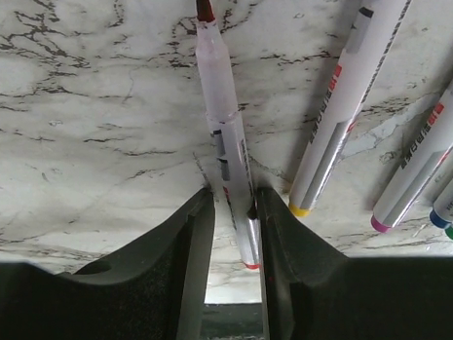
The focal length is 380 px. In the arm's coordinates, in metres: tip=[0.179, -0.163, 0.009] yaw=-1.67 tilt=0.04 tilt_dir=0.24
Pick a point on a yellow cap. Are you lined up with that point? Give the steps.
Yellow cap: at (305, 210)
Spot straight below the gripper: (235, 194)
Offset right in the picture ≈ 0.026 m
Offset up in the picture ≈ 0.004 m
Picture right, in the arm's axes = (cos(yaw), sin(yaw)) = (cos(-1.67), sin(-1.67)) = (-0.099, -0.995)
Picture up, in the arm's axes = (-sin(yaw), cos(yaw)) = (0.995, -0.099)
Move = offset right × picture right + offset up × picture up = 0.026 × (-0.099, -0.995) + 0.004 × (0.995, -0.099) = (0.001, -0.026) m
Goal = tip + move = (0.179, -0.163) + (0.001, -0.026) = (0.180, -0.189) m
Distance to move = √(0.001² + (-0.026)²) = 0.026 m
Lined up (within 0.02 m)? 0.026 ≥ 0.02, so no
